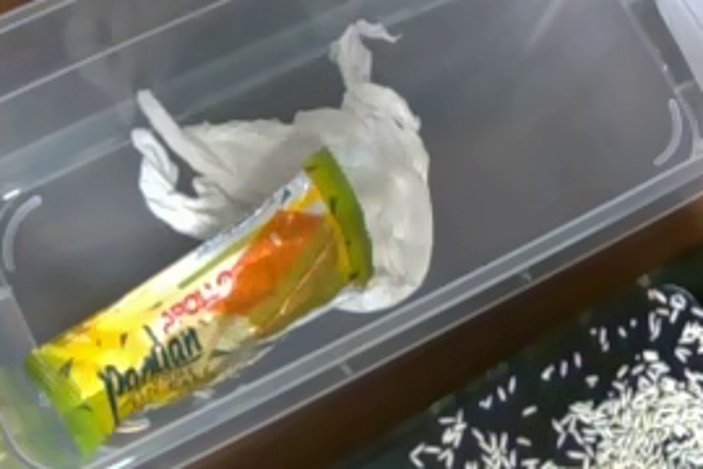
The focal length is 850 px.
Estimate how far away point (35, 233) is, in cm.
33.2
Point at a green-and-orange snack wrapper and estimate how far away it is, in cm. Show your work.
Position in the image: (266, 274)
Endpoints: (179, 261), (247, 360)
Apparent size = √((247 − 179)² + (360 − 261)²) = 120 px
Physical size ≈ 4.3 cm
Distance = focal length × physical size ÷ apparent size = 850 × 4.3 ÷ 120 = 30.5 cm
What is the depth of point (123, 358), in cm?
31.2
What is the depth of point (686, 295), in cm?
35.6
